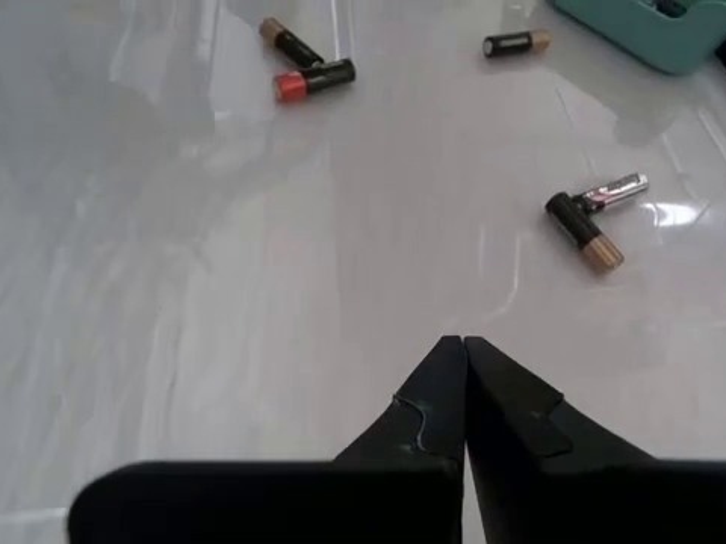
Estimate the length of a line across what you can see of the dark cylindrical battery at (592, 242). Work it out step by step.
Real span ≈ 4.8 cm
Edge pixels: (555, 196), (613, 268)
Apparent span = sqrt((613 - 555)^2 + (268 - 196)^2) = 92 px
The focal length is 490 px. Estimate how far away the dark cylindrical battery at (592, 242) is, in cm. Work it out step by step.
Depth = focal length * real span / apparent span = 490 * 4.8 / 92 = 25.6 cm
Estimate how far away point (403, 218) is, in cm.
25.2
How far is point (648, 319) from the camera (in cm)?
24.2
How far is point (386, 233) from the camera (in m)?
0.24
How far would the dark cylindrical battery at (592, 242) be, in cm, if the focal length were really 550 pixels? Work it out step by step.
Depth = focal length * real span / apparent span = 550 * 4.8 / 92 = 28.7 cm
